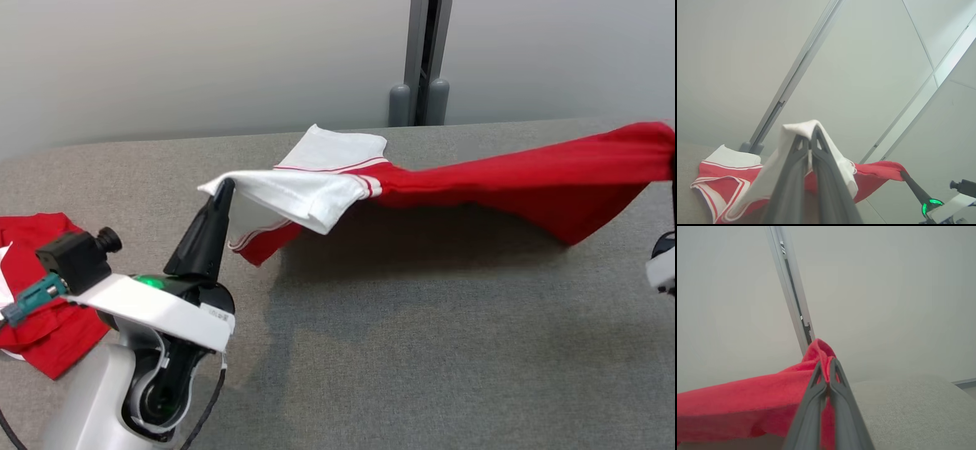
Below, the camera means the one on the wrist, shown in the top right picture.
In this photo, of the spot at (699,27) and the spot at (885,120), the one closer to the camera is the spot at (699,27).
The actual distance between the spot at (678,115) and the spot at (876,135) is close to 122.9 cm.
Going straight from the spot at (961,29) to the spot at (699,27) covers 148.2 cm.
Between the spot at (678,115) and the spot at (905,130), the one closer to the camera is the spot at (678,115).
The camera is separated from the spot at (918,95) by 120.5 cm.
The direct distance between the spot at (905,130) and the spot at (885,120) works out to 16.2 cm.
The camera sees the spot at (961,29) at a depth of 108.7 cm.
